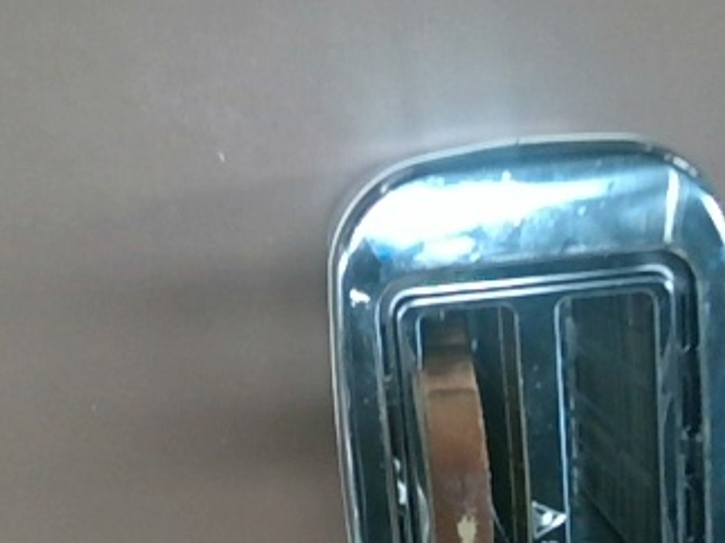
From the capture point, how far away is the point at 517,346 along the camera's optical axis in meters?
0.335

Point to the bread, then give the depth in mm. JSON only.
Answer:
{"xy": [465, 497], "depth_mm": 317}

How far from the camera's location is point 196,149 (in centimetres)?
50.0

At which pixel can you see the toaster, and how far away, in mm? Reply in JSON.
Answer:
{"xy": [535, 216], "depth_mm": 327}

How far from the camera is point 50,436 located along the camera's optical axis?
513 mm

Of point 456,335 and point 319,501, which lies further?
point 319,501

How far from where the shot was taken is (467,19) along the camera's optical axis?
1.639 ft

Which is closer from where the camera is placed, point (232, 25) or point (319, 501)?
point (232, 25)

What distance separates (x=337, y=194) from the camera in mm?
506

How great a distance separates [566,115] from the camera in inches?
19.98

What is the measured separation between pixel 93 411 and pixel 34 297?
0.077 m

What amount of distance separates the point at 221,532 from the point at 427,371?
0.255 meters

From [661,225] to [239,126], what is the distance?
0.843 ft

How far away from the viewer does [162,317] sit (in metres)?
0.509

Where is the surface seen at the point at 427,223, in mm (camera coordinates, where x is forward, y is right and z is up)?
(327, 24, 18)

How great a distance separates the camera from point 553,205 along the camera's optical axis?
0.327 m

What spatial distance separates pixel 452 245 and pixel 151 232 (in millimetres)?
236

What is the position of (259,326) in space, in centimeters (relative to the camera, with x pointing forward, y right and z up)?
(51.2, -6.2, -3.3)

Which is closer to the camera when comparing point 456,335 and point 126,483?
point 456,335
